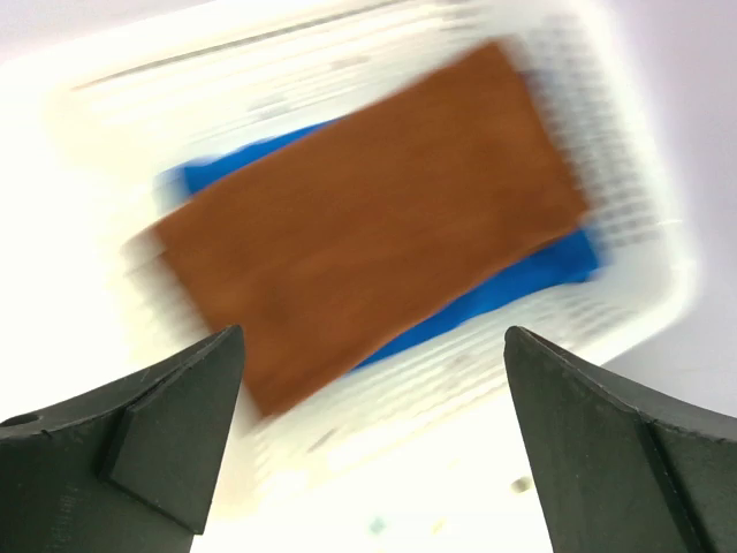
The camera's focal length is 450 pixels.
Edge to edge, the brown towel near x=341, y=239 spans 148 millimetres.
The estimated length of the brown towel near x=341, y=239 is 261 millimetres.
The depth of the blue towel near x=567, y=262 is 335 millimetres.
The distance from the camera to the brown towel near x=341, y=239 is 312 millimetres.
